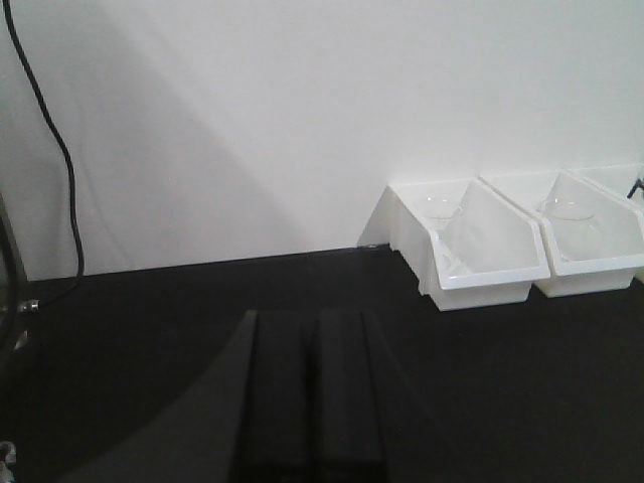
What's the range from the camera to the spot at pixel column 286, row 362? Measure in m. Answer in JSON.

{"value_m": 0.093}

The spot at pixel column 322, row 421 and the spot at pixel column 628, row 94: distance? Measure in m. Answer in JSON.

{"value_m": 0.947}

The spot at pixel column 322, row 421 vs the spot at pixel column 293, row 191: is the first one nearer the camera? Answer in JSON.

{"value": true}

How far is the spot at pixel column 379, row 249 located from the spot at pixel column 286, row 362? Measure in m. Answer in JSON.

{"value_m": 0.770}

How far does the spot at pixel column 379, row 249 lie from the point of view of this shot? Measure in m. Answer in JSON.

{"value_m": 0.853}

